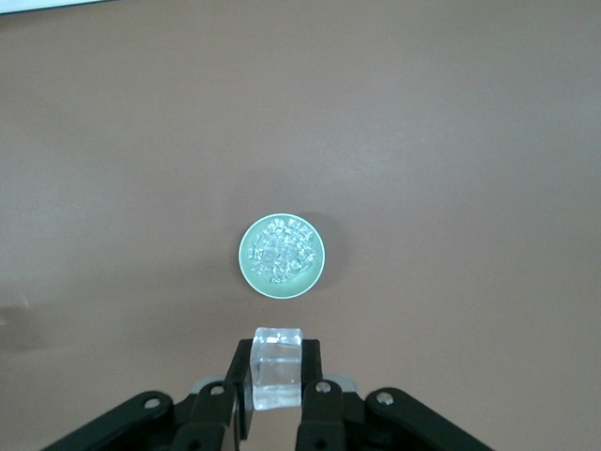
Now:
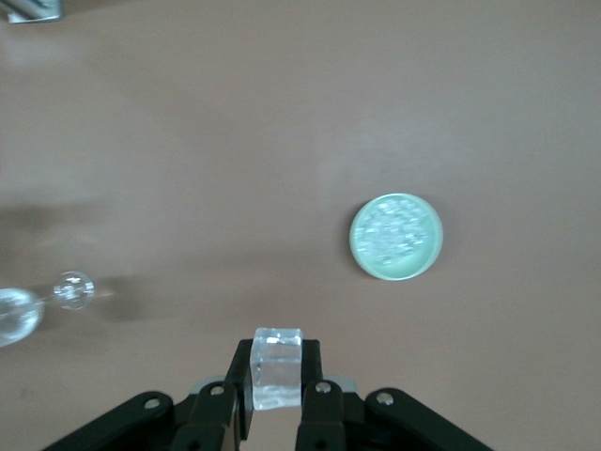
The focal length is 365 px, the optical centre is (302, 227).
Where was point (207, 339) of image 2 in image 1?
[107, 364]
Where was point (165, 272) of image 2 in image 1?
[62, 298]
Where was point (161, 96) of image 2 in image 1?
[49, 122]
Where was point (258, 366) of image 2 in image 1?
moved
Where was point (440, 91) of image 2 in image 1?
[324, 112]
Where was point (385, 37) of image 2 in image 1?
[268, 60]
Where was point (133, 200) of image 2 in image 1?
[26, 227]
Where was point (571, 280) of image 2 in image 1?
[459, 291]
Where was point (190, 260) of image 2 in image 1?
[86, 285]
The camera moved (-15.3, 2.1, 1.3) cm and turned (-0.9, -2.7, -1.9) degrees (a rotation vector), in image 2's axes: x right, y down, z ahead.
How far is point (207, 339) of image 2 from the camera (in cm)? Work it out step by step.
Match in image 1: (107, 364)
Lens distortion: small
Without the rotation = (107, 364) rotated by (0.9, 2.7, 1.9) degrees = (125, 348)
Shift in x = 125 − 207 = -82 px
Pixels from centre = 125 − 302 = -177 px
Depth = (focal length × move right − pixels from centre × move ahead) ÷ shift = (365 × (-15.3) − (-177) × 1.3) ÷ (-82) = (-5584.5 − (-230.1)) ÷ (-82) = -5354.4 ÷ (-82) = 65.3 cm
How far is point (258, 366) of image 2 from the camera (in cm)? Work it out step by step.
Match in image 1: it moved, so can't triangulate
Depth by eye ≈ 14.8 cm
